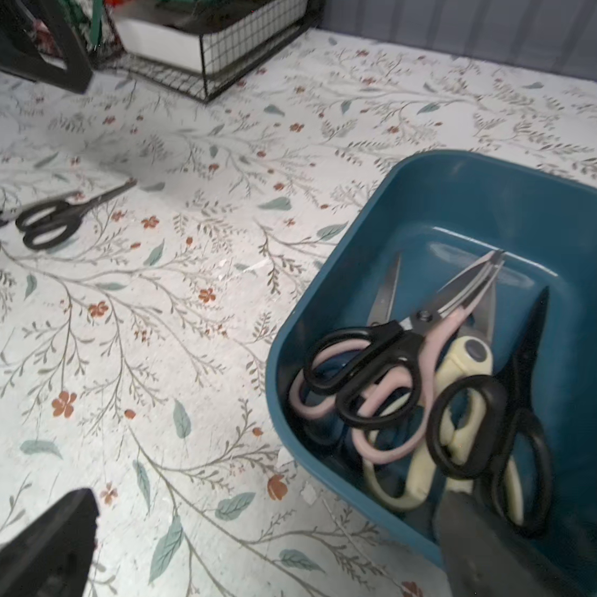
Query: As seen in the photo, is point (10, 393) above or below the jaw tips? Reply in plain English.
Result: Point (10, 393) appears above the jaw tips in the photo.
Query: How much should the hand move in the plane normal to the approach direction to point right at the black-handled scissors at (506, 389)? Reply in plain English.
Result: The sideways and vertical offset from the gripper's axis to the black-handled scissors at (506, 389) is 0.141 metres right and 0.052 metres down.
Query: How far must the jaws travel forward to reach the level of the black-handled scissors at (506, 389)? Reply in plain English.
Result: In the pointing direction, the distance still to close between the jaws and the black-handled scissors at (506, 389) is 0.112 metres.
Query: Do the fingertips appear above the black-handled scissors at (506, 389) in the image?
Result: No.
